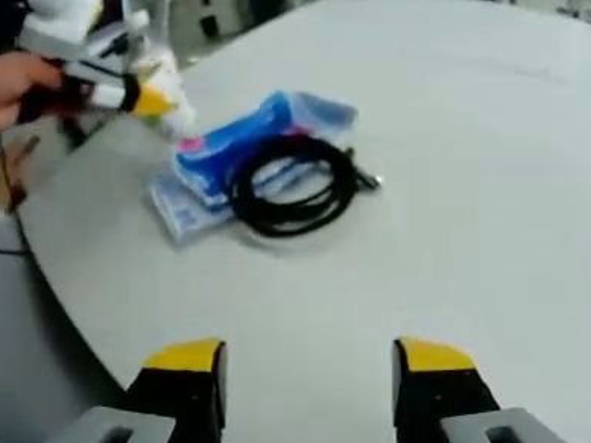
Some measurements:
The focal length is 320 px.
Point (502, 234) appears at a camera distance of 20 cm.
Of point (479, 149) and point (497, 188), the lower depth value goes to point (497, 188).
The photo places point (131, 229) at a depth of 29 cm.
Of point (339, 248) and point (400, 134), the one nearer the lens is point (339, 248).
